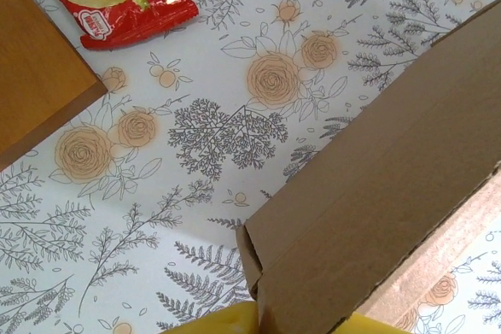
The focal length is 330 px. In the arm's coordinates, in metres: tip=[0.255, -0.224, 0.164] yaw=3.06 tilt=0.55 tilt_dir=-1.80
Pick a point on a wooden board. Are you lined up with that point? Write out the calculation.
Wooden board: at (34, 74)
Where the gripper would land: (282, 316)
Offset right in the picture: about -0.151 m
Offset up in the picture: about 0.128 m
Picture right, in the arm's axes = (cos(yaw), sin(yaw)) = (cos(3.06), sin(3.06)) = (-0.997, 0.082)
Picture up, in the arm's axes = (-sin(yaw), cos(yaw)) = (-0.082, -0.997)
Move = offset right * picture right + offset up * picture up = -0.151 * (-0.997, 0.082) + 0.128 * (-0.082, -0.997) = (0.140, -0.140) m
Target = tip + move = (0.255, -0.224) + (0.140, -0.140) = (0.395, -0.364) m
Length of the move = sqrt(0.140^2 + (-0.140)^2) = 0.198 m
Lined up (within 0.02 m)? 0.198 >= 0.02, so no
